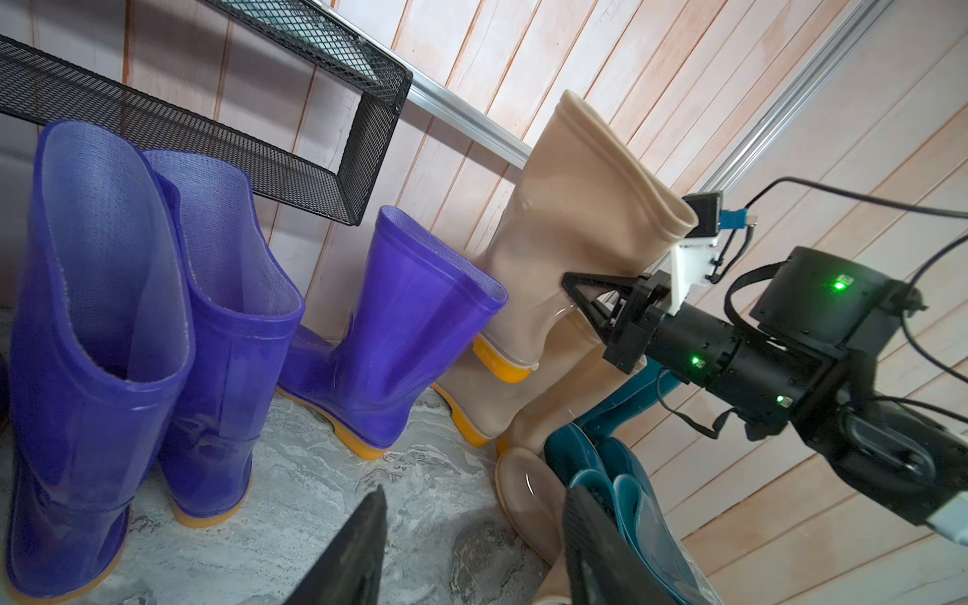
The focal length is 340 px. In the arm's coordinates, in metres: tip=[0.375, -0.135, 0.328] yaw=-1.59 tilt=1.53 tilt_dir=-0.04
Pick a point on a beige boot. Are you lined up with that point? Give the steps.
Beige boot: at (576, 209)
Going straight down, the gripper lands: below the image
Offset right in the image ≈ 0.069 m
Offset up in the image ≈ 0.237 m
Image right, in the arm's axes = (cos(yaw), sin(yaw)) = (cos(-1.59), sin(-1.59)) = (-0.019, -1.000)
Image up, in the arm's axes = (-sin(yaw), cos(yaw)) = (1.000, -0.019)
Move = offset right × image right + offset up × image up = 0.069 × (-0.019, -1.000) + 0.237 × (1.000, -0.019) = (0.236, -0.074) m
Target = tip + move = (0.375, -0.135) + (0.236, -0.074) = (0.611, -0.209) m
Length of the move = √(0.236² + (-0.074)²) = 0.247 m
Lined up (within 0.02 m)? 0.247 ≥ 0.02, so no
